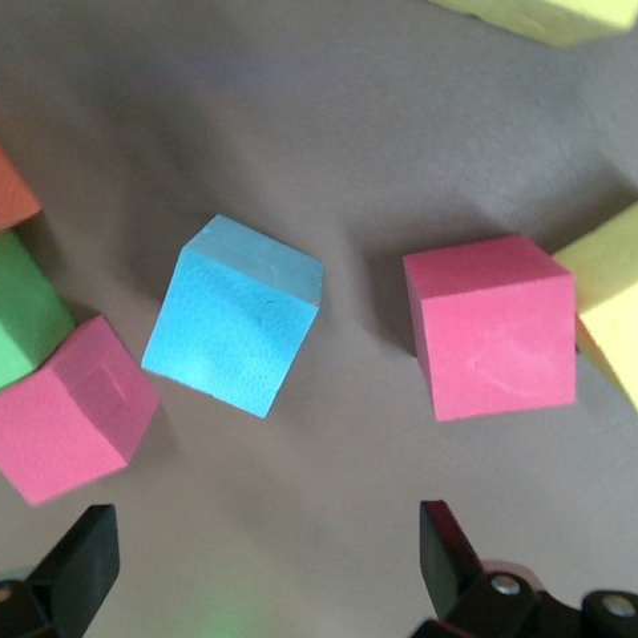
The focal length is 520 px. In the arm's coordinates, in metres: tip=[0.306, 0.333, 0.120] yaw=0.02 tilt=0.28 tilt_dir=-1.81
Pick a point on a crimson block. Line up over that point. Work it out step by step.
Crimson block: at (68, 425)
Spot straight below the gripper: (297, 344)
Gap right in the image ≈ -0.100 m
Gap up in the image ≈ -0.014 m
Image right, in the arm's axes = (cos(yaw), sin(yaw)) = (cos(0.02), sin(0.02)) = (1.000, 0.020)
Image up, in the arm's axes = (-sin(yaw), cos(yaw)) = (-0.020, 1.000)
Move = gap right · image right + gap up · image up = -0.100 · (1.000, 0.020) + (-0.014) · (-0.020, 1.000) = (-0.100, -0.016) m
Goal = tip + move = (0.306, 0.333) + (-0.100, -0.016) = (0.206, 0.317) m
Length of the move = √((-0.100)² + (-0.016)²) = 0.101 m
Lined up before the move (within 0.02 m)? 0.101 ≥ 0.02, so no
